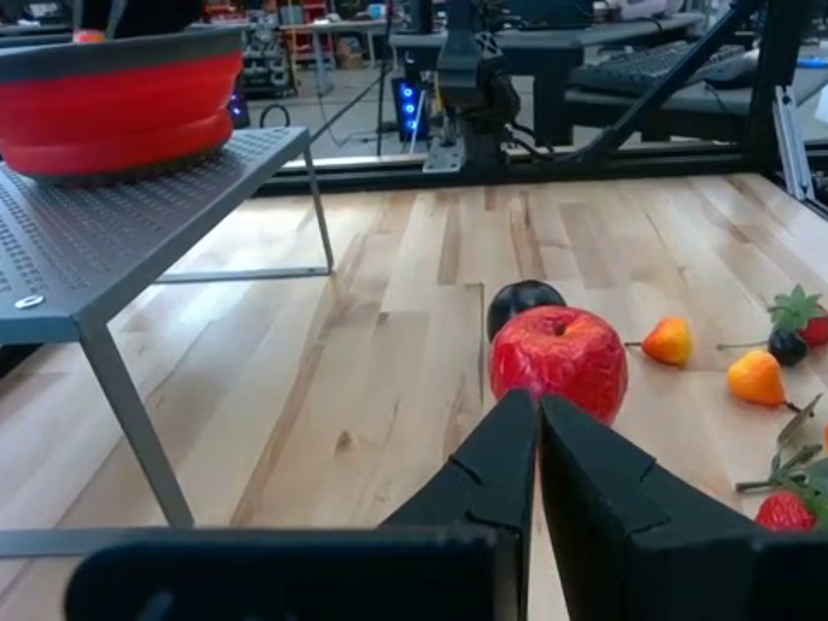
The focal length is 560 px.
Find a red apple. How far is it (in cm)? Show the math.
Pixel: (559, 356)
Edges: (494, 342), (627, 375)
Span in pixels = √((627 − 494)² + (375 − 342)²) = 137 px
Actual span ≈ 7.5 cm
Depth = focal length × actual span ÷ span in pixels = 560 × 7.5 ÷ 137 = 30.7 cm
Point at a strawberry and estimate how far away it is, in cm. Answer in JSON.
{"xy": [785, 514], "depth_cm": 25.3}
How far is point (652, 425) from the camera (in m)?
0.361
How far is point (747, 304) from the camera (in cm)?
48.2
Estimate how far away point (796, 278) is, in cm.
51.2
